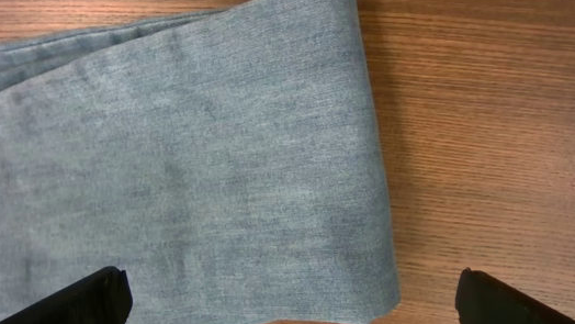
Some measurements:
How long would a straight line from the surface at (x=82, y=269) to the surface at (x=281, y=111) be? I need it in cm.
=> Approximately 17.5 centimetres.
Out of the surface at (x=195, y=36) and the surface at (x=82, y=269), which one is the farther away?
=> Probably the surface at (x=82, y=269).
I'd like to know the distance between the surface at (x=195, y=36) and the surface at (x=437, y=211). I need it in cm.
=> 17.8 centimetres
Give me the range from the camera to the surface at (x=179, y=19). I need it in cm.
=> 20.9 centimetres, roughly.
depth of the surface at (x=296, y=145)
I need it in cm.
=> The surface at (x=296, y=145) sits about 21.5 centimetres away.
